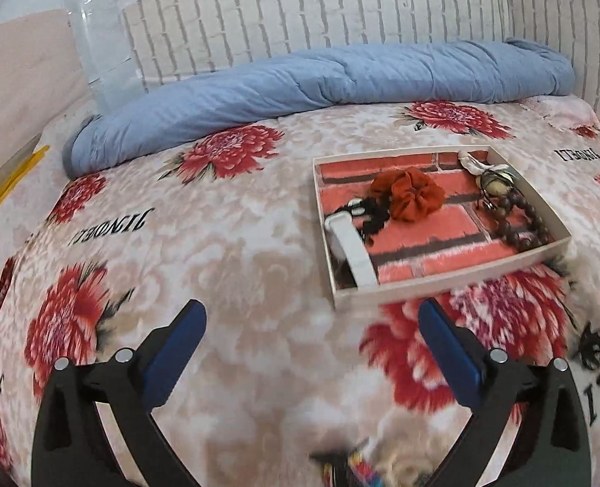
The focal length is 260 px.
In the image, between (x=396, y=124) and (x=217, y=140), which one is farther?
(x=217, y=140)

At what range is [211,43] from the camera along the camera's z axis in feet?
2.53

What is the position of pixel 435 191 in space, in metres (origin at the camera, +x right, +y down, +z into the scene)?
(0.168, -0.063, 0.285)

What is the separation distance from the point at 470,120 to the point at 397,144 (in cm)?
27.5

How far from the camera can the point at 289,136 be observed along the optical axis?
53.9 cm

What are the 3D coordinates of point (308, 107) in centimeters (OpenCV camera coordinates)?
(2.0, -36.4, 62.7)

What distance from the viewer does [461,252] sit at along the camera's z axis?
0.26 metres

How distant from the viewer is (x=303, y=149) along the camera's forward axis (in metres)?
0.48

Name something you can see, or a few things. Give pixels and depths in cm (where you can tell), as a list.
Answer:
- floral blanket [235, 230]: 34.5 cm
- white brick-pattern wall [310, 4]
- rolled blue quilt [332, 75]: 57.7 cm

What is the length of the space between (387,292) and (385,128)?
0.42 meters

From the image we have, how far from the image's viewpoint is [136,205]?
45.8 centimetres

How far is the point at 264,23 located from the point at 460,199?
3.214ft

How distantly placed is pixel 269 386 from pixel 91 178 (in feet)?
2.97

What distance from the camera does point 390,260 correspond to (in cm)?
27.2

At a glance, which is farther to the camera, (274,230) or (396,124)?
(396,124)

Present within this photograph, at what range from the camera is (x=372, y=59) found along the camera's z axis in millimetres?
592

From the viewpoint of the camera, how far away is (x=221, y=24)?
28.19 inches

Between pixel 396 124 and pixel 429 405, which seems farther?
pixel 396 124
